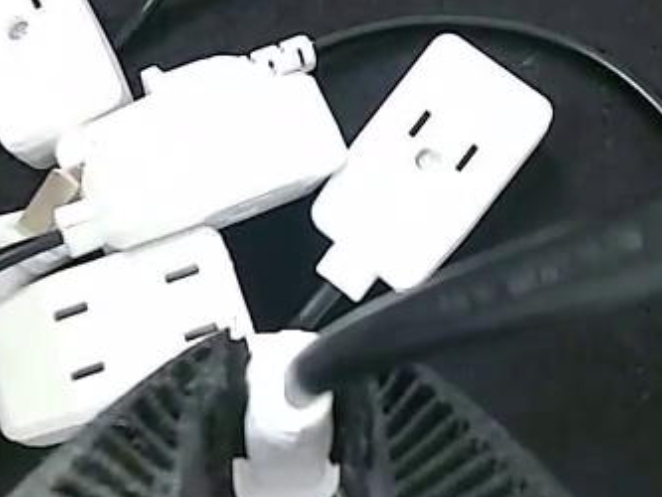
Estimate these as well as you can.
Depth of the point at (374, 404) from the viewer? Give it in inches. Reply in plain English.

The point at (374, 404) is at a depth of 4.5 in.

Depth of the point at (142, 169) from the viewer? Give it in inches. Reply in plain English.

The point at (142, 169) is at a depth of 6.9 in.

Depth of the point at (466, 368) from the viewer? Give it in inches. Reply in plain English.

The point at (466, 368) is at a depth of 7.5 in.

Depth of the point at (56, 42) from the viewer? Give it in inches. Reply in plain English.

The point at (56, 42) is at a depth of 7.6 in.

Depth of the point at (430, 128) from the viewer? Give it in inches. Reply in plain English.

The point at (430, 128) is at a depth of 7.2 in.

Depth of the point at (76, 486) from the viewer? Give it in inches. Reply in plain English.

The point at (76, 486) is at a depth of 3.9 in.

